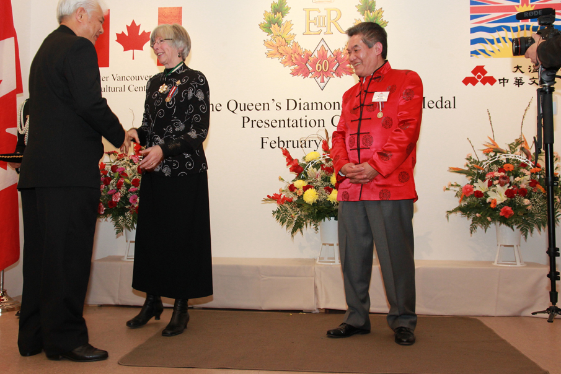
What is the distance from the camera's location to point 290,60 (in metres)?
3.81

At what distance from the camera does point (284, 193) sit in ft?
11.2

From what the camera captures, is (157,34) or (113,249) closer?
(157,34)

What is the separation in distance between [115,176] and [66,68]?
61.5 inches

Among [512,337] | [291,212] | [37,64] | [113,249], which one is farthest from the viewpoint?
[113,249]

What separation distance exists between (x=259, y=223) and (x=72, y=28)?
208 centimetres

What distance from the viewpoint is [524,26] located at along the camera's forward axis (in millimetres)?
3604

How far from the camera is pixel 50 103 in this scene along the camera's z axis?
2.09 metres

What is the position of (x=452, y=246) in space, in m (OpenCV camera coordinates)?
(1.34, 0.46, 3.62)

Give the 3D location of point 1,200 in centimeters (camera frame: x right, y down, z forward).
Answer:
(-195, 9, 325)

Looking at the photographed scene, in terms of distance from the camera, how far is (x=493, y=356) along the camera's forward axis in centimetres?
224

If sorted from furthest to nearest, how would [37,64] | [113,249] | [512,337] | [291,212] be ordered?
[113,249] → [291,212] → [512,337] → [37,64]

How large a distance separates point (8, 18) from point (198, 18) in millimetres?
1413

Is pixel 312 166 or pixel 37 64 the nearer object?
pixel 37 64

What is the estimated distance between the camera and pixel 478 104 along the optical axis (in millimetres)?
3624

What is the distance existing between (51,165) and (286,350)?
143 centimetres

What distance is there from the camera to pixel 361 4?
147 inches

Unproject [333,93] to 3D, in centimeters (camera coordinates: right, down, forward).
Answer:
(43, -76, 377)

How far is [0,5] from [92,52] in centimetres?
185

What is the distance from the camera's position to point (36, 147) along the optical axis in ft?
6.83

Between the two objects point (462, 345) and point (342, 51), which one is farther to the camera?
point (342, 51)

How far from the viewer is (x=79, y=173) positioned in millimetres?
2089

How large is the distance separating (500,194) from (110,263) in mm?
2794
